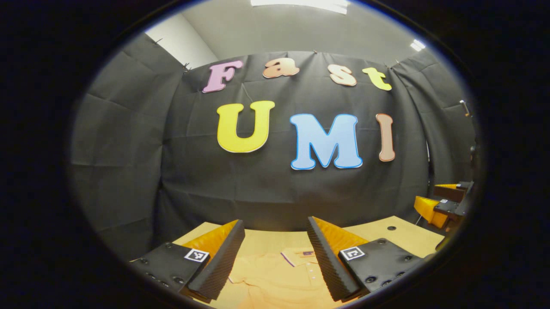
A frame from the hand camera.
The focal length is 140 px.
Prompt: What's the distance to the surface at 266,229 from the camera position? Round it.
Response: 0.64 metres

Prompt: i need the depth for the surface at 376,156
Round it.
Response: 0.59 metres

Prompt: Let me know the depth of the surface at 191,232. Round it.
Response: 0.51 metres

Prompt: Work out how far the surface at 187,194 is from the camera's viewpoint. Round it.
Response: 0.70 metres

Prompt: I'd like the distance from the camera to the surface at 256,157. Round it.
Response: 0.68 metres

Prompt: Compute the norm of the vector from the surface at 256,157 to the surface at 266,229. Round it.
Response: 0.44 metres

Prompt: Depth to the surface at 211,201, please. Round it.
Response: 0.69 metres

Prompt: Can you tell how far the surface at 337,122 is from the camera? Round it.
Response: 0.63 metres

